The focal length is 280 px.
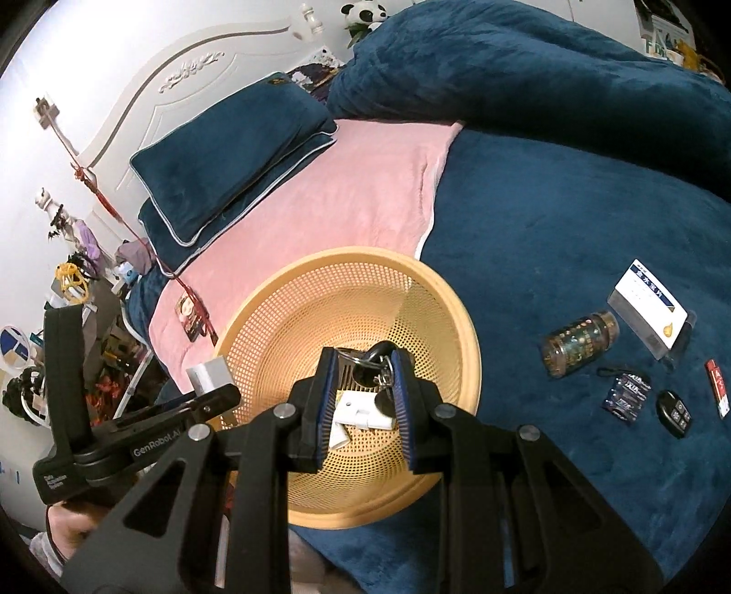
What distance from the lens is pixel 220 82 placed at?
0.733 meters

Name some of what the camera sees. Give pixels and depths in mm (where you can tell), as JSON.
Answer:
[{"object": "charger", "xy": [364, 411], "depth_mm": 276}, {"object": "red stick", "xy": [715, 389]}, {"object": "black key fob", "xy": [674, 411]}, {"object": "blue packet", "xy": [626, 395]}, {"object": "white box", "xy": [649, 311]}, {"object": "patterned bottle", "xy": [578, 343], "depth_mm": 203}]

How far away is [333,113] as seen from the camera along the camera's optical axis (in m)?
0.854

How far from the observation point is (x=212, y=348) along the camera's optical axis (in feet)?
1.484

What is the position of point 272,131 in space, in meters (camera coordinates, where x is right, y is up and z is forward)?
(-0.260, 0.468, 0.698)

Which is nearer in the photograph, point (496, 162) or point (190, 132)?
point (496, 162)

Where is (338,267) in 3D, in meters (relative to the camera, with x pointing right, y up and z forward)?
(-0.027, 0.028, 0.320)

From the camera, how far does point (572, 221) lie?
32.3 centimetres

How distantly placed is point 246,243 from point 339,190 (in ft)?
0.805

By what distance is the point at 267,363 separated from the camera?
0.344 m

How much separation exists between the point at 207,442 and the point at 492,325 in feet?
0.997

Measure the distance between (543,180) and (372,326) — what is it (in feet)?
1.284

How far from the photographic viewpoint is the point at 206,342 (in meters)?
0.469

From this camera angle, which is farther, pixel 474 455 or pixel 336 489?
pixel 336 489

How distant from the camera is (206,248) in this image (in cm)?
65.5

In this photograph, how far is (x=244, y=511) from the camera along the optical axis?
0.042m

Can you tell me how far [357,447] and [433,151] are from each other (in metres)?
0.573

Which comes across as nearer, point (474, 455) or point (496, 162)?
point (474, 455)
